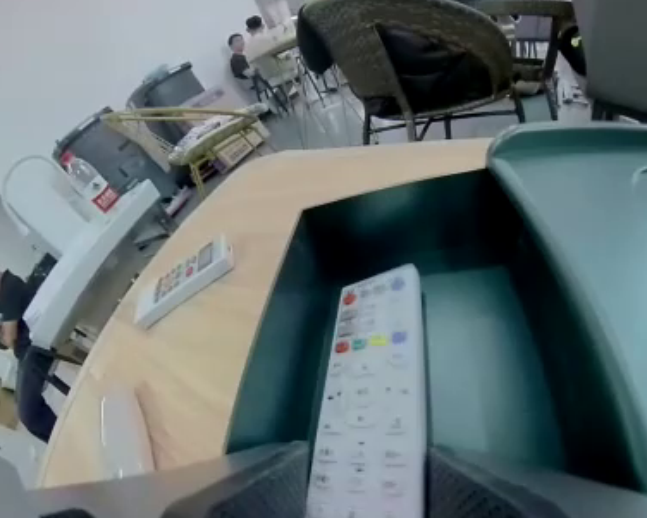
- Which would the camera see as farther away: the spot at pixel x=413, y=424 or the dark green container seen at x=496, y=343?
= dark green container seen at x=496, y=343
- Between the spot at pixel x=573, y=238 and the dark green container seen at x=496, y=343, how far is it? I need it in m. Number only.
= 0.066
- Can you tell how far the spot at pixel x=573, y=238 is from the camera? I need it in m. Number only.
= 0.074
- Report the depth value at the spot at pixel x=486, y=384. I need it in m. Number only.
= 0.100
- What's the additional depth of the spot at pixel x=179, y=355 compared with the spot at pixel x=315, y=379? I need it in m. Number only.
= 0.075
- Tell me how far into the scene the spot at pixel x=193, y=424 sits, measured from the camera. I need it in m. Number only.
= 0.157
